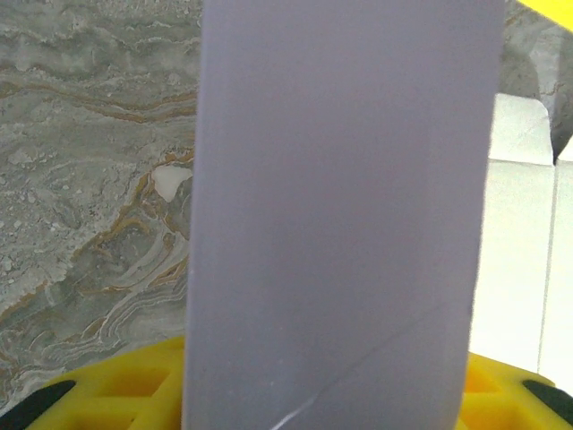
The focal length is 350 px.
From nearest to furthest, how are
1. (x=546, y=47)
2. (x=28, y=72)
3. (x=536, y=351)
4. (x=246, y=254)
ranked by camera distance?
(x=246, y=254) < (x=28, y=72) < (x=546, y=47) < (x=536, y=351)

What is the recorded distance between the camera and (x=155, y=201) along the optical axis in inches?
7.58

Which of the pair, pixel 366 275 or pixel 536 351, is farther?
pixel 536 351

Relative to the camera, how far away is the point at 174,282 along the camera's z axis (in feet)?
0.654

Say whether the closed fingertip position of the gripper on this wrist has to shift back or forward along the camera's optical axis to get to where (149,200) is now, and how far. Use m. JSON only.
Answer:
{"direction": "forward", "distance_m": 0.099}

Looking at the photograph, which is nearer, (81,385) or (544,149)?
(81,385)

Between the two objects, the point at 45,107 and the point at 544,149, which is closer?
the point at 45,107

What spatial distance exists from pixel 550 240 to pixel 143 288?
258 millimetres

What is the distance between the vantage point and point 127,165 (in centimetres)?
18.8

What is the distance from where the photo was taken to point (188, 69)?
0.613 feet

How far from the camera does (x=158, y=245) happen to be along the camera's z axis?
196 millimetres

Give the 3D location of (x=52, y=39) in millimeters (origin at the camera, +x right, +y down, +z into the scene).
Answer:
(-121, -89, 176)

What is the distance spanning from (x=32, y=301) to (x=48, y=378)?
46 mm

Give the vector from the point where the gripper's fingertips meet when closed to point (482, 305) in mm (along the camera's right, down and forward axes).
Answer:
(124, 24, 136)

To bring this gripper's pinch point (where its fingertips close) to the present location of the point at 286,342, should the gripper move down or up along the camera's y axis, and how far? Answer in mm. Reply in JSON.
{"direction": "up", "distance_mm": 17}

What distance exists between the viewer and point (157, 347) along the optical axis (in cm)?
7.8

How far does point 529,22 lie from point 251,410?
26.1 cm

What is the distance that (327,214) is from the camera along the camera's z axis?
5.1 cm

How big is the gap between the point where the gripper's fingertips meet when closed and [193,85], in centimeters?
15.1

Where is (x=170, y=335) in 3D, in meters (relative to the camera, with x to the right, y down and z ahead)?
(-0.070, 0.070, 0.203)

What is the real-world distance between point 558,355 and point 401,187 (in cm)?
27.4

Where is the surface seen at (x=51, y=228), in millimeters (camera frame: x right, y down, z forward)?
(-129, 7, 187)

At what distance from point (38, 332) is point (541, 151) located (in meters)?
0.318

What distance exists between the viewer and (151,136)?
188 millimetres

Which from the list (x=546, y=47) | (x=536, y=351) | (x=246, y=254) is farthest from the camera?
(x=536, y=351)

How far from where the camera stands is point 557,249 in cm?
23.1

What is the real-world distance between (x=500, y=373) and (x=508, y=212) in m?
0.189
